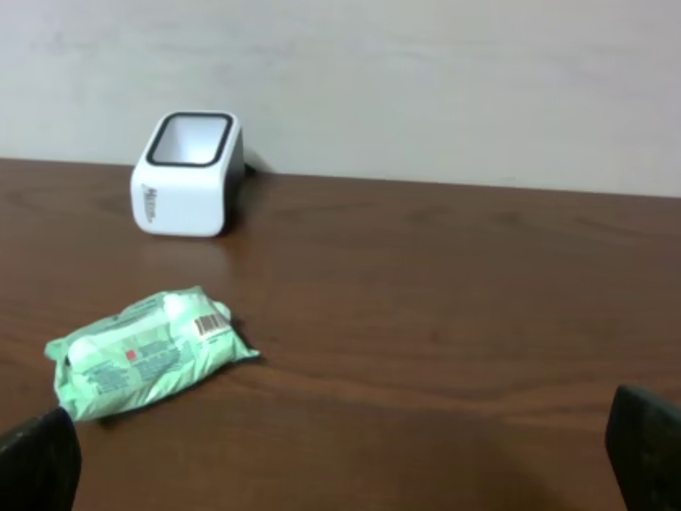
**Question:** I need the distance between the fingertips and the printed label at (206, 328).
**Answer:** 25.1 centimeters

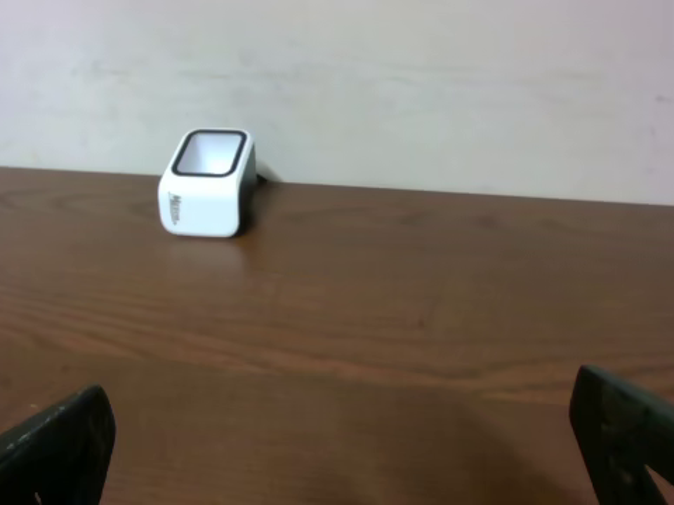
**Question:** I need the distance between the fingertips and the scanner box at (208, 183).
**Answer:** 41.0 centimeters

